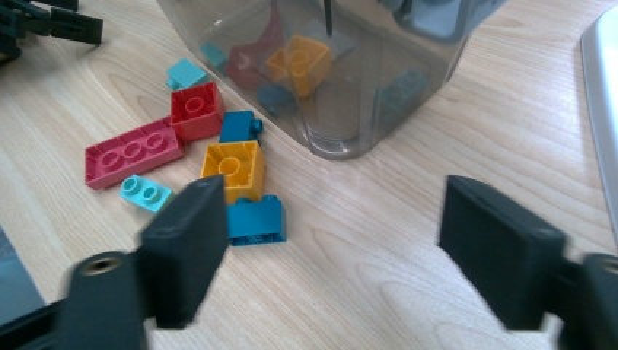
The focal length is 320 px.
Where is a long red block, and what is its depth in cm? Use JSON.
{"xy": [126, 156], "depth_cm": 20.8}
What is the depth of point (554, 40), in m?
0.23
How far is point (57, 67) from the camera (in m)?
0.29
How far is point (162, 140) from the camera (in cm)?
21.2
